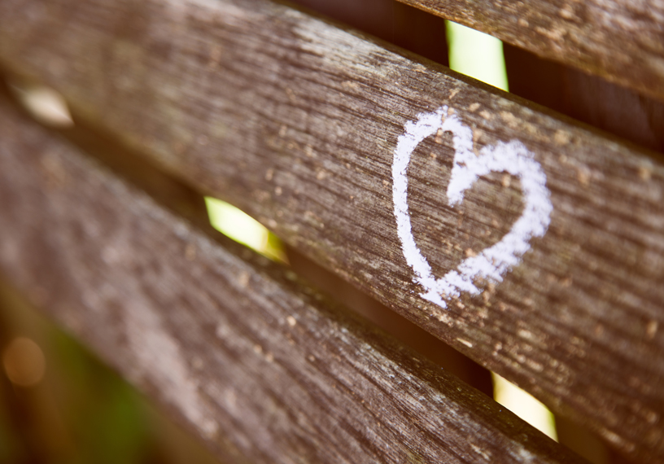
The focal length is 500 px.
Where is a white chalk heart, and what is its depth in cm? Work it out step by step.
Location: (456, 190)
Opposite edges: (446, 107), (478, 291)
Size in the image = sqrt((478 - 446)^2 + (291 - 107)^2) = 187 px
Physical size: about 4.0 cm
Distance = focal length * physical size / size in the image = 500 * 4.0 / 187 = 10.7 cm
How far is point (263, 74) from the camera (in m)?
0.137
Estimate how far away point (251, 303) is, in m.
0.149
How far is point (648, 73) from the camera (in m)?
0.095
